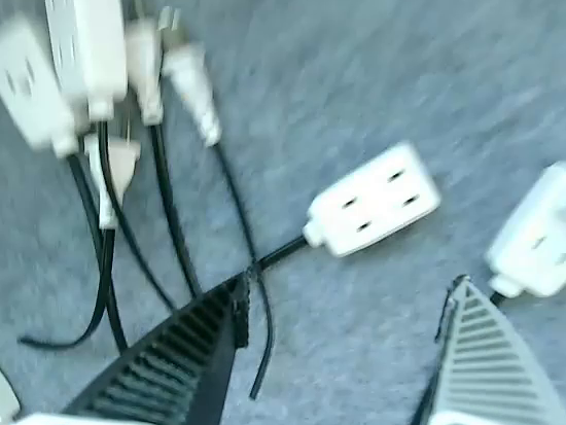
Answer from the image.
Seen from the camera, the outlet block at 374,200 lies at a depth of 21cm.
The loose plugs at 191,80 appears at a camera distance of 22cm.
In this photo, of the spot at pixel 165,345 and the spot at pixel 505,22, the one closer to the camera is the spot at pixel 165,345.
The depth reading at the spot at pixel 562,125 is 20cm.
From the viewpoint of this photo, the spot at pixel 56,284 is 26cm away.
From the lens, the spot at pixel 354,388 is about 23cm away.
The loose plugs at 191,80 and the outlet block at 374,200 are 10cm apart.
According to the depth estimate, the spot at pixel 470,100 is 20cm from the camera.
